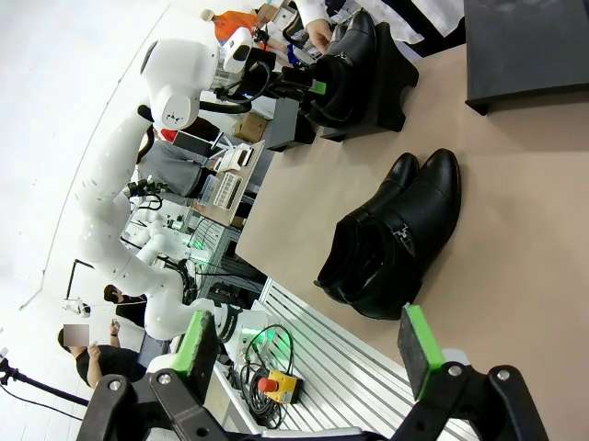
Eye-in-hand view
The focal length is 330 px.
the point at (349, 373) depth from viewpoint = 688mm
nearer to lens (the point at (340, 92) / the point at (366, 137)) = The point at (340, 92)
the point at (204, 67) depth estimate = 515mm
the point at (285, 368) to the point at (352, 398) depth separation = 251mm
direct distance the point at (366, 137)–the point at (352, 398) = 583mm
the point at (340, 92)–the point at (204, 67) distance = 267mm
